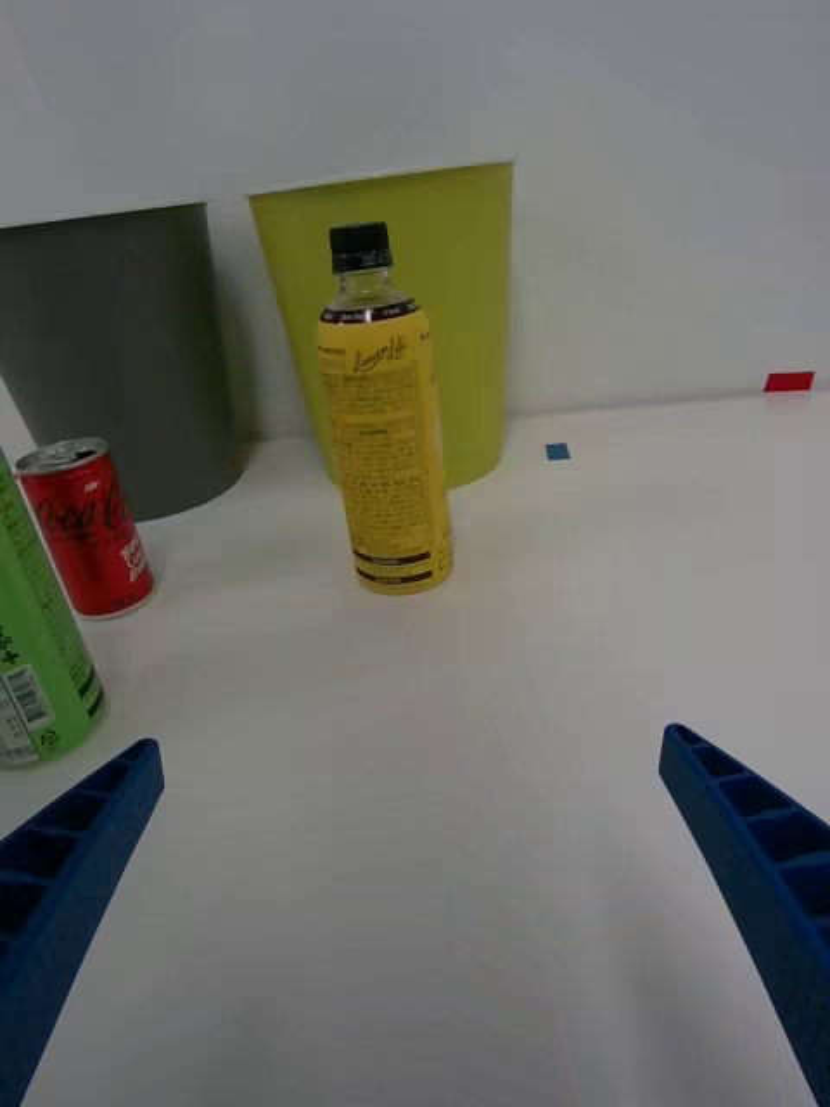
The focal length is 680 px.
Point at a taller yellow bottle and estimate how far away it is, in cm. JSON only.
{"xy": [381, 422], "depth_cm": 36.0}
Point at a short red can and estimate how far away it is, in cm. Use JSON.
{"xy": [85, 528], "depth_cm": 39.9}
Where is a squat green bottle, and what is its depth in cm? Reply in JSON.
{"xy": [37, 630], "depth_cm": 29.8}
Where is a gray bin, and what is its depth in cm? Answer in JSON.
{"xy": [114, 357], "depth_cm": 48.7}
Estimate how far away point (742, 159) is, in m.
0.563
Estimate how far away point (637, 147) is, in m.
0.561
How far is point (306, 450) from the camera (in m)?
0.663
